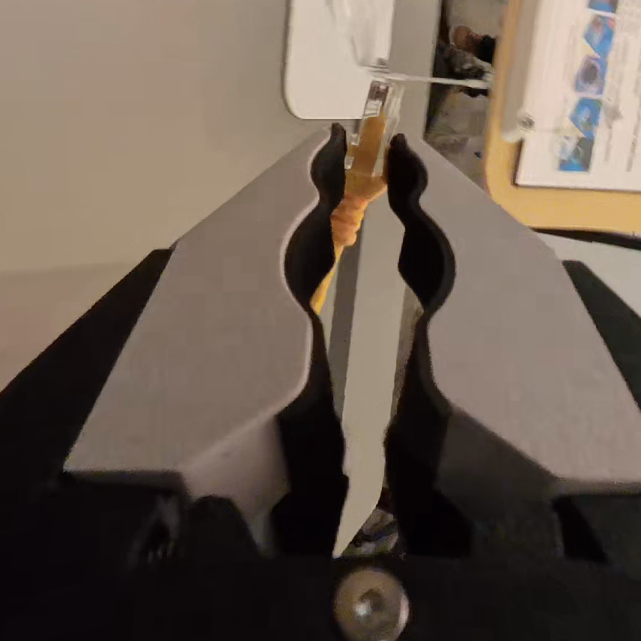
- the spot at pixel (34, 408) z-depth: 3.0 inches
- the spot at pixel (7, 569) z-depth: 2.5 inches
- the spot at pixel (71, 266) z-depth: 12.7 inches
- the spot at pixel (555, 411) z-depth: 2.8 inches
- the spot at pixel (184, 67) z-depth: 13.4 inches
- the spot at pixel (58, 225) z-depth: 12.1 inches
